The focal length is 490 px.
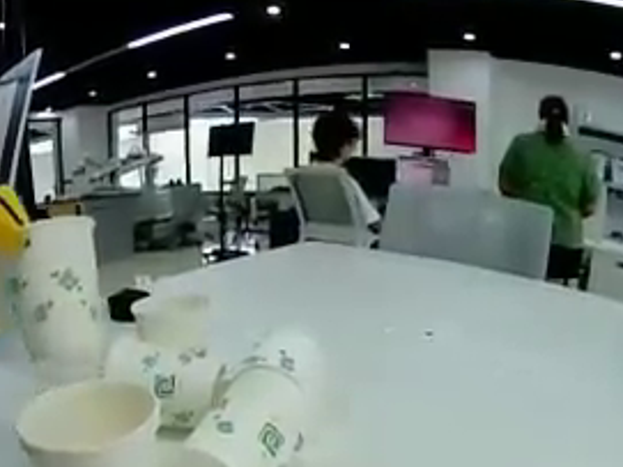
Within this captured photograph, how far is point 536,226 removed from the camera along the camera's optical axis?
44.82 inches

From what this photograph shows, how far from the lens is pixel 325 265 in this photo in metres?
1.04

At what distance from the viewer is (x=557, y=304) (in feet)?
2.75

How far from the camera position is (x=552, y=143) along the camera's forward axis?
200.1cm

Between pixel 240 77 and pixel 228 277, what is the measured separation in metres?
4.73

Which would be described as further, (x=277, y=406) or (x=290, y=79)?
(x=290, y=79)

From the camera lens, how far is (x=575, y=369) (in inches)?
21.28

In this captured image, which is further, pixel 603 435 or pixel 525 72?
pixel 525 72

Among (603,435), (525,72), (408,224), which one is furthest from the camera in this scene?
(525,72)

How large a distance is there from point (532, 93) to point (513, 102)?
23.8 cm

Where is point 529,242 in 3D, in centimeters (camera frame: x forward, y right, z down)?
(113.8, 54.6, -0.6)

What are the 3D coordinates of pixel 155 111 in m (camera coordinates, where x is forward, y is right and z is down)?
(5.200, -1.680, -1.449)

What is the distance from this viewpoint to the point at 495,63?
4.69 metres

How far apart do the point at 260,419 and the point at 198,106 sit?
209.47 inches

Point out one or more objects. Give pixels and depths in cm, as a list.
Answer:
- cup [58,288]: 26.7 cm

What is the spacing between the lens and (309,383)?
34.4cm

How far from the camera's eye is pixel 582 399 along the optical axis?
0.46 metres

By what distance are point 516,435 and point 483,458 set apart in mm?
59
